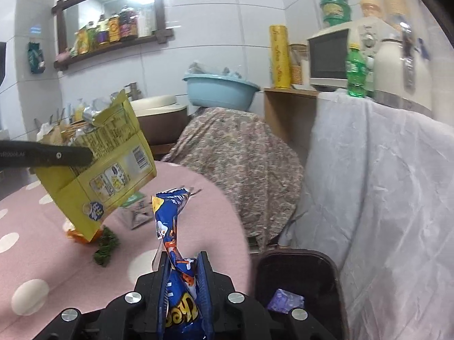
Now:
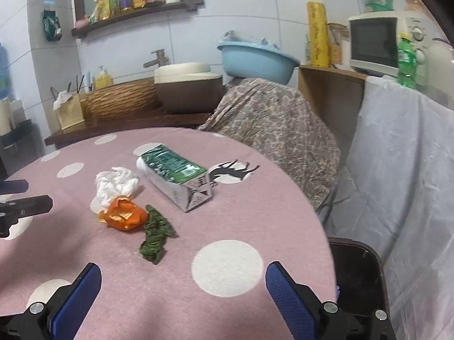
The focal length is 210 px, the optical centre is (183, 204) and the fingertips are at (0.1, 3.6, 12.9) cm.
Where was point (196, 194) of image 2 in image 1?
[139, 215]
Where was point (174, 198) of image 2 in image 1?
[123, 219]
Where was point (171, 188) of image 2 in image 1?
[120, 211]
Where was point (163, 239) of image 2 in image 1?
[110, 248]
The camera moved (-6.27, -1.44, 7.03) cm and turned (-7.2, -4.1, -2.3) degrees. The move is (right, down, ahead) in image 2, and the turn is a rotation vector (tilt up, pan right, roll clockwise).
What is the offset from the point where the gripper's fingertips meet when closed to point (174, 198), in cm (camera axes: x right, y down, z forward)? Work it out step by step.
In image 1: (123, 219)
Lens distortion: too large to triangulate
Depth ≈ 26.4 cm
Right of the camera = (x - centre x) * depth / focal length = (174 - 183) * 26.4 / 210 = -1.1 cm
Down from the camera = (y - centre y) * depth / focal length = (198 - 204) * 26.4 / 210 = -0.8 cm
From the fingertips = (right, down, depth) - fingertips = (-1.1, -0.8, 26.4) - (0.1, 3.6, 12.9) = (-1.2, -4.4, 13.5) cm
Between the fingers? no
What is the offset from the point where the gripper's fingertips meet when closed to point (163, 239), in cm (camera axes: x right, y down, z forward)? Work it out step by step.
In image 1: (110, 248)
Lens distortion: too large to triangulate
Depth ≈ 22.6 cm
Right of the camera ≈ -2.3 cm
Down from the camera ≈ 3.7 cm
From the fingertips = (right, down, depth) - fingertips = (-2.3, 3.7, 22.6) - (0.1, 3.6, 12.9) = (-2.4, 0.1, 9.7) cm
Between the fingers? no
